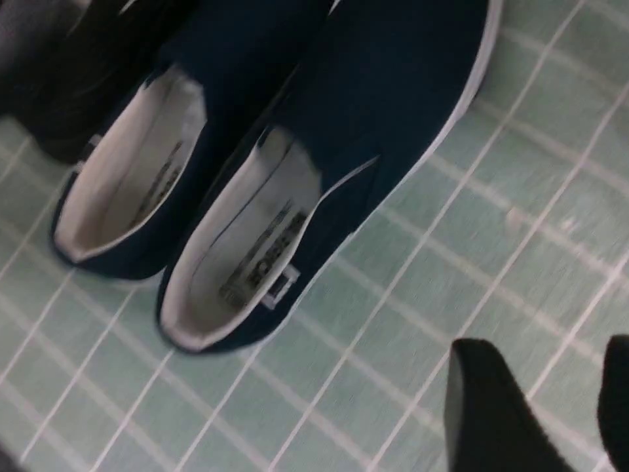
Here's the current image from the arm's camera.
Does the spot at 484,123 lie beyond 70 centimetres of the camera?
no

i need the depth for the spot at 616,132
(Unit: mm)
314 millimetres

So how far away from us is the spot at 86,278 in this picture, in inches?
15.9 inches

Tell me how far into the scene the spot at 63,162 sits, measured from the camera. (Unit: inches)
16.2 inches

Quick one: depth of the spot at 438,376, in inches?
12.9 inches

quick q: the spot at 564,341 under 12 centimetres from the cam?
no

